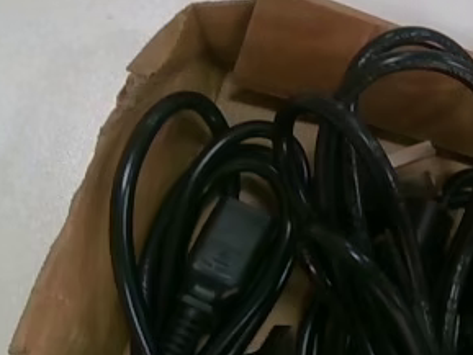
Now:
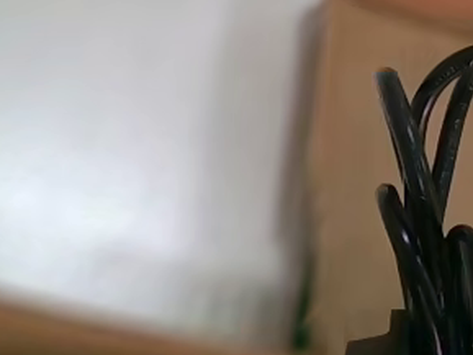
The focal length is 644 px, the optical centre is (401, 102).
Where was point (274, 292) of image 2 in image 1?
out of view
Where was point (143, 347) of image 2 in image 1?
out of view
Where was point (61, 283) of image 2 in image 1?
hidden
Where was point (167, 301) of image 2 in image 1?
out of view
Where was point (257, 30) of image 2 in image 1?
out of view
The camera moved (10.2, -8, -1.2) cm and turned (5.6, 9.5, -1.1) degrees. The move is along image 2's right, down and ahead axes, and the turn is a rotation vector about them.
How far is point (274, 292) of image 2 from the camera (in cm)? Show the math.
Same point in image 1: out of view, so can't triangulate
Depth by eye ≈ 34.0 cm
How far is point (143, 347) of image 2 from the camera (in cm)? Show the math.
Same point in image 1: out of view, so can't triangulate
Depth by eye ≈ 25.1 cm
